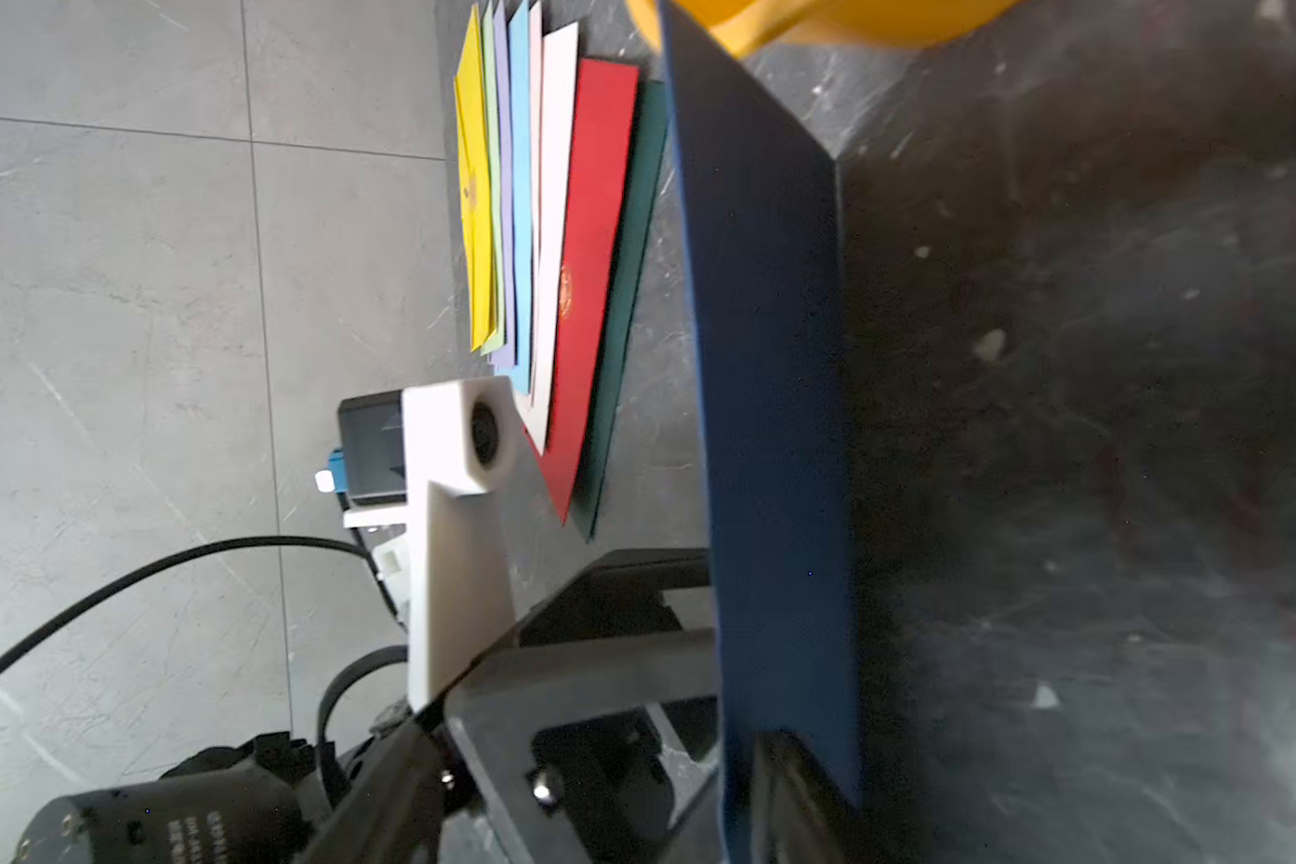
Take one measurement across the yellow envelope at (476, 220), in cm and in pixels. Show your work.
Actual span: about 22.7 cm
Opposite edges: (465, 34), (484, 341)
Span in pixels = sqrt((484 - 465)^2 + (341 - 34)^2) = 308 px
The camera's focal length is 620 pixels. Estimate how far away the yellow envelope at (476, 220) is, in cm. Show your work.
Distance from the camera = focal length * actual span / span in pixels = 620 * 22.7 / 308 = 45.7 cm
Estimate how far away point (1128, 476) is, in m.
0.12
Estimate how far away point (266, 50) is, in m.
0.62
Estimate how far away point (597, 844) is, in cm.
13.1
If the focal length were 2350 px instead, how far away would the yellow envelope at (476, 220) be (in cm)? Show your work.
Distance from the camera = focal length * actual span / span in pixels = 2350 * 22.7 / 308 = 173.2 cm
